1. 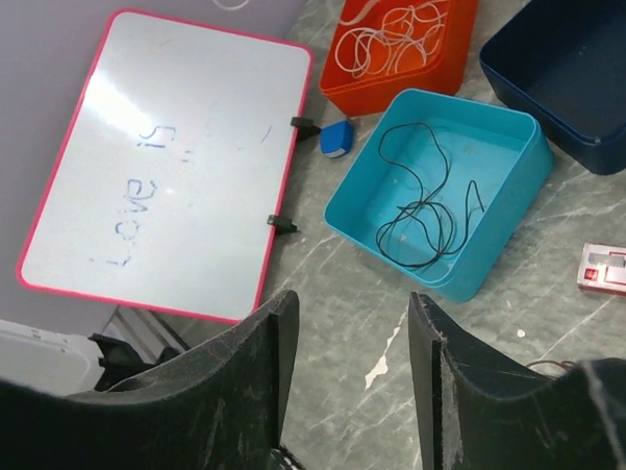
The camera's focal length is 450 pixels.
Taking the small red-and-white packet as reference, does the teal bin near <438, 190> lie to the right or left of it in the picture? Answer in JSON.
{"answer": "left"}
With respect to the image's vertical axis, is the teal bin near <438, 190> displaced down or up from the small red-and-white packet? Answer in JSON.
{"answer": "up"}
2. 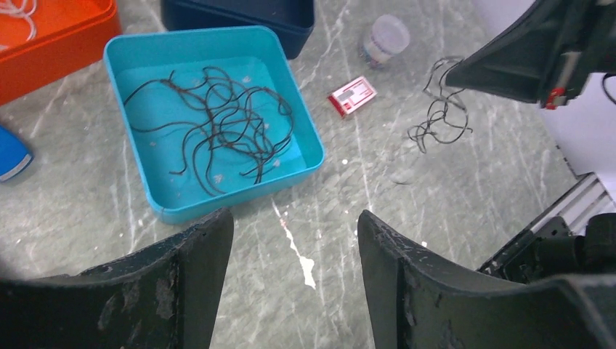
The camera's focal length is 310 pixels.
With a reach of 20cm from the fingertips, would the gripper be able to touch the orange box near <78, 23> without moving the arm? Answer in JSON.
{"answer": false}
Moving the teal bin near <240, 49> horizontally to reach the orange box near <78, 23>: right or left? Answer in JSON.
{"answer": "left"}
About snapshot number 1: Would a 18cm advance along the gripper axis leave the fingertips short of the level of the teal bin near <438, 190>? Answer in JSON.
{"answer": true}
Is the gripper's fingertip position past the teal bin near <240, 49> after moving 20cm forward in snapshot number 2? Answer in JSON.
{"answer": false}
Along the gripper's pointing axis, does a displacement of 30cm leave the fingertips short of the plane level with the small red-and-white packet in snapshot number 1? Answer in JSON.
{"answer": false}
